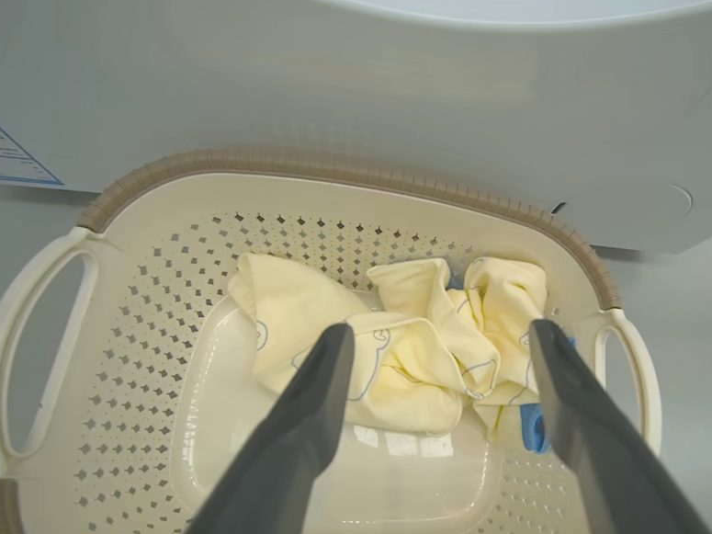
[request] Need to know how much deeper the surface at (688, 444) is than the surface at (355, 132).
[reply] 13.7cm
[request] Can you tell how far the surface at (407, 80) is from the camera?
[reply] 20.3cm
[request] Which one is closer to the lens, the surface at (201, 453) or the surface at (300, 226), in this image?
[reply] the surface at (300, 226)
[request] What depth does the camera see the surface at (389, 27) at?
[reply] 17.4cm
[request] Measure how far the surface at (688, 444) and the surface at (300, 226) are from each other.
[reply] 41.1cm
[request] Depth estimate for the surface at (344, 130), please.
[reply] 24.5cm
